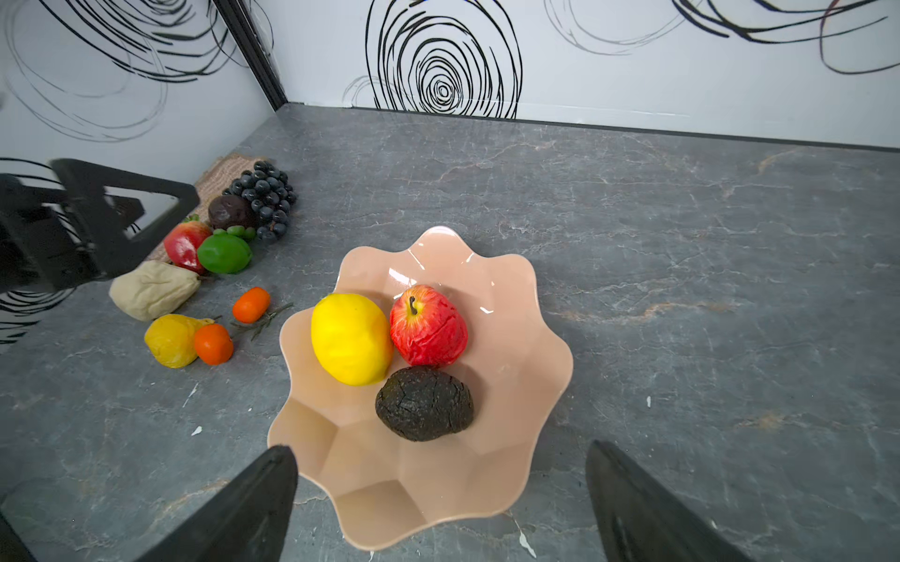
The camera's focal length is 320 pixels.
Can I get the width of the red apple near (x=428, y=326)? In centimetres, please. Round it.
about 6 centimetres
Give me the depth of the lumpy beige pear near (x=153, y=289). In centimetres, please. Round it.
about 39 centimetres
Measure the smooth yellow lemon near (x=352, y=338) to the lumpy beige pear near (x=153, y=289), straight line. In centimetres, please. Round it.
about 30 centimetres
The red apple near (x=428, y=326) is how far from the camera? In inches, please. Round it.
about 11 inches
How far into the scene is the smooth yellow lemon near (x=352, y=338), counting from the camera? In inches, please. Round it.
about 10 inches
